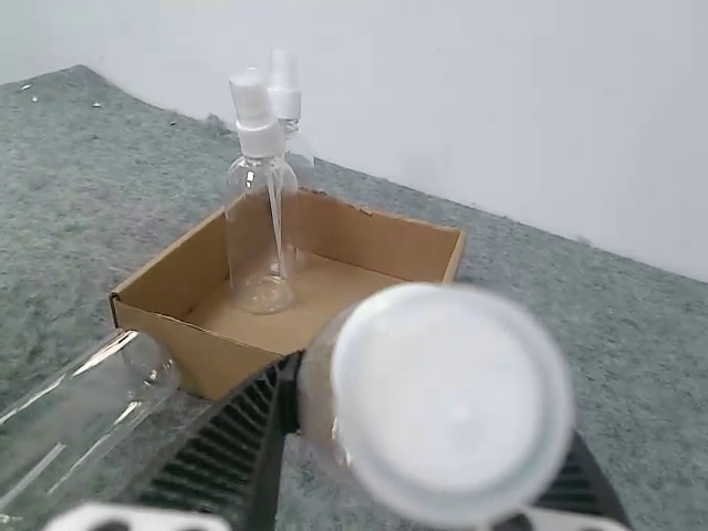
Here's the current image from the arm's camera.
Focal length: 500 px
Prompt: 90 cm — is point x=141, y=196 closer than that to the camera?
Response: yes

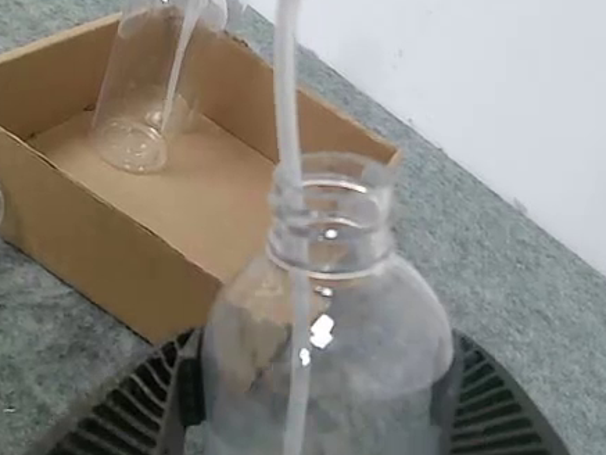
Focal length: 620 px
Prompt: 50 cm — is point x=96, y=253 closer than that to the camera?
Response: yes

